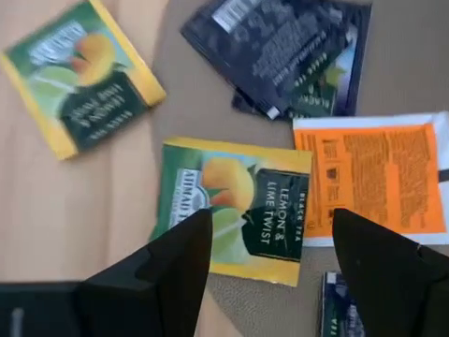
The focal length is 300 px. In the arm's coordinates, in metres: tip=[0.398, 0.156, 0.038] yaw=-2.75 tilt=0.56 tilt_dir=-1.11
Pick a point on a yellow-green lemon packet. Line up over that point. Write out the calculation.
Yellow-green lemon packet: at (229, 220)
Going straight down, the gripper lands at: (271, 227)
Gap right in the image ≈ -0.020 m
Gap up in the image ≈ 0.003 m
Image right, in the arm's axes = (cos(yaw), sin(yaw)) = (cos(-2.75), sin(-2.75)) = (-0.924, -0.382)
Image up, in the arm's axes = (-sin(yaw), cos(yaw)) = (0.382, -0.924)
Move = gap right * image right + gap up * image up = -0.020 * (-0.924, -0.382) + 0.003 * (0.382, -0.924) = (0.020, 0.005) m
Goal = tip + move = (0.398, 0.156) + (0.020, 0.005) = (0.418, 0.161) m
Distance to move = sqrt(0.020^2 + 0.005^2) = 0.021 m
Lined up already (within 0.02 m)? 0.021 >= 0.02, so no
